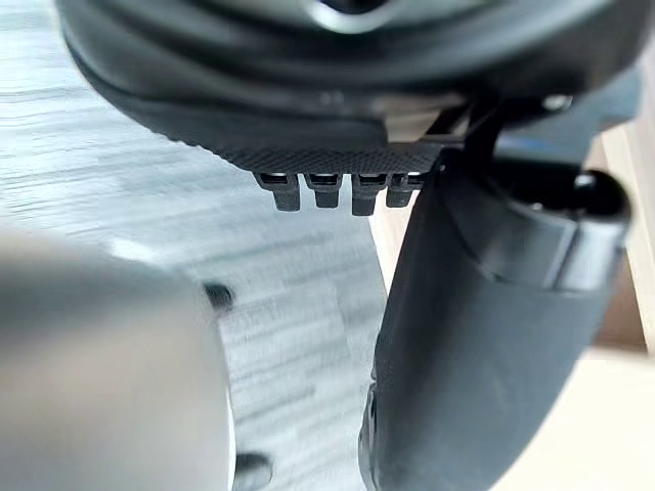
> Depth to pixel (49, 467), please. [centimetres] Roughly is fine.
10 centimetres.
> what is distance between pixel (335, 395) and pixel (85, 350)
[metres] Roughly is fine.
0.57 metres.
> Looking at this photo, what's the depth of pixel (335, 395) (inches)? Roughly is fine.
25 inches.
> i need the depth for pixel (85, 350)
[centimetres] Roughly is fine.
12 centimetres.
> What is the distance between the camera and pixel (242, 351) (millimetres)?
568 millimetres.
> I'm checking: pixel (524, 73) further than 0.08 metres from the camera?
No.
